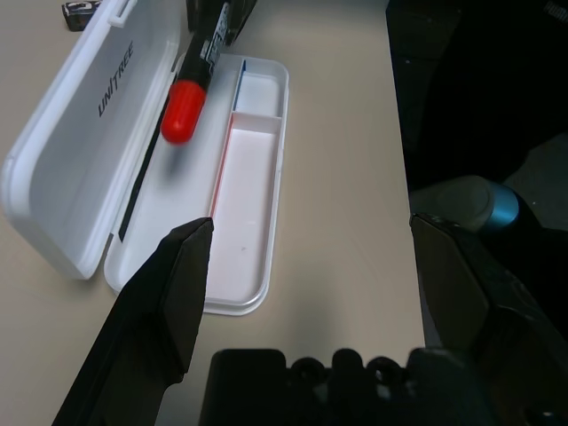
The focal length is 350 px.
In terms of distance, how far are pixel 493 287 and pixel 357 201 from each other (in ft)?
0.531

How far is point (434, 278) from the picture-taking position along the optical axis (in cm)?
10.4

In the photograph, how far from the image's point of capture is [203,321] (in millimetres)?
184

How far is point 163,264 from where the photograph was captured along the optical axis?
0.090 m

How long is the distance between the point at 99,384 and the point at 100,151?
138 millimetres

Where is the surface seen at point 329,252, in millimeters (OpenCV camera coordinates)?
(28, 24, 216)

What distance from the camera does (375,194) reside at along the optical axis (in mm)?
244

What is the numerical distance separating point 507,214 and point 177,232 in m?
0.384

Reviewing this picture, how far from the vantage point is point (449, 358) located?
0.206ft

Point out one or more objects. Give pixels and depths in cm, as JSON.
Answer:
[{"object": "red cap", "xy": [182, 111], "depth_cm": 18.8}]

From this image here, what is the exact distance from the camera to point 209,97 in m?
0.266

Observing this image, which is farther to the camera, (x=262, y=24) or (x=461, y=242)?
(x=262, y=24)

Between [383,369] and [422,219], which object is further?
[422,219]

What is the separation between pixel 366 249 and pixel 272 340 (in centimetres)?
8.1

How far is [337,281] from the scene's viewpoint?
20.6cm

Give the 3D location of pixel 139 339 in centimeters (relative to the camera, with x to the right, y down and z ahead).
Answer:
(-3.1, 2.7, 7.5)

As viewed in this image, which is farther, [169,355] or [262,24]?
[262,24]

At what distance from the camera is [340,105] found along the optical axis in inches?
11.37
